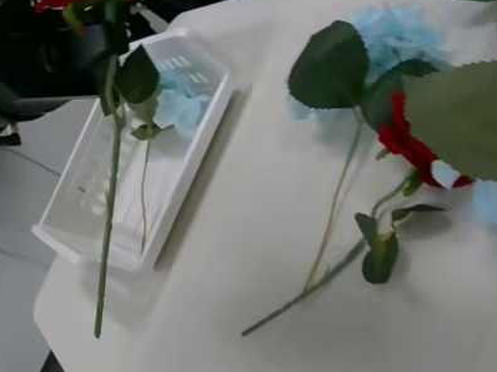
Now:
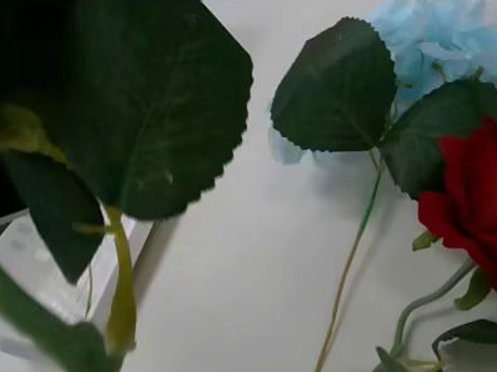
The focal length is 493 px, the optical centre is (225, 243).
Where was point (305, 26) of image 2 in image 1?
[309, 24]
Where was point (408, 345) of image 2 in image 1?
[378, 226]
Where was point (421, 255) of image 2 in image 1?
[386, 173]
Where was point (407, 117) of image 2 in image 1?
[376, 85]
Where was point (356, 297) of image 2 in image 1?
[345, 204]
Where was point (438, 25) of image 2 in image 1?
[395, 25]
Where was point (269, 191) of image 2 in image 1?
[284, 144]
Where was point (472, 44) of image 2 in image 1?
[417, 36]
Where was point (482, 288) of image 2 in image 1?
[418, 183]
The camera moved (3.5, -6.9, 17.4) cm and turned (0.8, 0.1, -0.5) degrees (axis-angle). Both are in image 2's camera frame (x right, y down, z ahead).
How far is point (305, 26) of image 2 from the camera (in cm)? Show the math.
Match in image 1: (309, 24)
Lens distortion: small
Corrected for the turn = (309, 24) rotated by (-0.8, -0.1, 0.5) degrees = (309, 33)
Shift in y = 33 - 26 = 7 px, too small to triangulate
Estimated depth ≈ 50.3 cm
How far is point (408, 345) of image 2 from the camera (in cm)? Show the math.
Match in image 1: (378, 226)
Lens distortion: small
Corrected for the turn = (378, 226) rotated by (-0.8, -0.1, 0.5) degrees = (377, 234)
Shift in y = 234 - 345 = -111 px
Pixels from centre = 234 - 243 = -9 px
Depth = (focal length * move down - pixels from centre * move ahead) / shift = (493 * (-6.9) - (-9) * 17.4) / (-111) = (-3401.7 - (-156.6)) / (-111) = -3245.1 / (-111) = 29.2 cm
